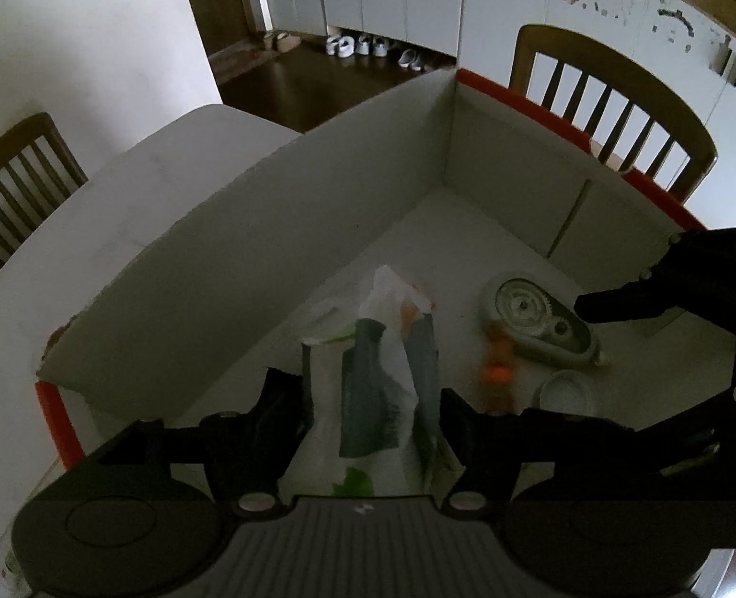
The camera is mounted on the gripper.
(1) checking depth order, point (x=329, y=212) or the white box at pixel (x=271, y=221) nearer the camera?
Solution: the white box at pixel (x=271, y=221)
(2) Estimate the camera's range to the plastic bag at pixel (x=381, y=374). [m]
Solution: 0.119 meters
(3) Tell me which of point (x=258, y=281) and point (x=193, y=235) is more distant from the lens.
Solution: point (x=258, y=281)
(4) Is point (x=448, y=571) or is point (x=523, y=175) the farther one from the camera?
Solution: point (x=523, y=175)
(5) Please determine how far apart the white box at pixel (x=271, y=221) and the plastic bag at pixel (x=381, y=374) are. [m]
Solution: 0.093 meters
(6) How far off is point (x=523, y=175) from point (x=448, y=571), in m?
Solution: 0.222 meters
(7) Estimate the distance from the camera to point (x=297, y=305). [m]
Solution: 0.227 meters
